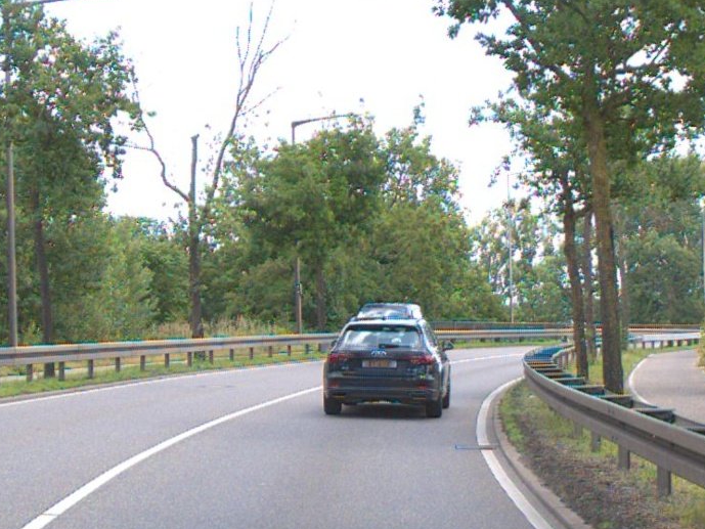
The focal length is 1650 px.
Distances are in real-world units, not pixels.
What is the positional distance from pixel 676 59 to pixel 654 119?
81 cm

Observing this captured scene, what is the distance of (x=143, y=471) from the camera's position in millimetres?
15389

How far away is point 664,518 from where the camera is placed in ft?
36.9

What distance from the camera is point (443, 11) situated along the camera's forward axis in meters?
22.2

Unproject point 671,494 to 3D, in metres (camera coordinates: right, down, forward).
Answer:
(2.46, 1.69, 12.81)

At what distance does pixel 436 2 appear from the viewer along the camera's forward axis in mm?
20619

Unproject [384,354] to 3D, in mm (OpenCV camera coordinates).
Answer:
(448, 1229, 23611)

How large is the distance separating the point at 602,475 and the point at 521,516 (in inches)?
67.1

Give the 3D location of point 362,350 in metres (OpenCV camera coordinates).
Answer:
(0.14, 1.17, 23.60)

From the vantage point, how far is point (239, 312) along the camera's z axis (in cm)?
7254

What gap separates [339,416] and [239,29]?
22.4 meters

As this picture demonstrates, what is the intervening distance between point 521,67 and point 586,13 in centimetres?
107

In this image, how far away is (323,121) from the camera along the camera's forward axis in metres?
57.9

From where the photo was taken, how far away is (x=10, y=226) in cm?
4031

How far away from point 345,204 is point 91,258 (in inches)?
483

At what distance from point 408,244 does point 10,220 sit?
3423cm

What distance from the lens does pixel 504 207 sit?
1283 inches

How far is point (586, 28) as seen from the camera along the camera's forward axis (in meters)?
19.9
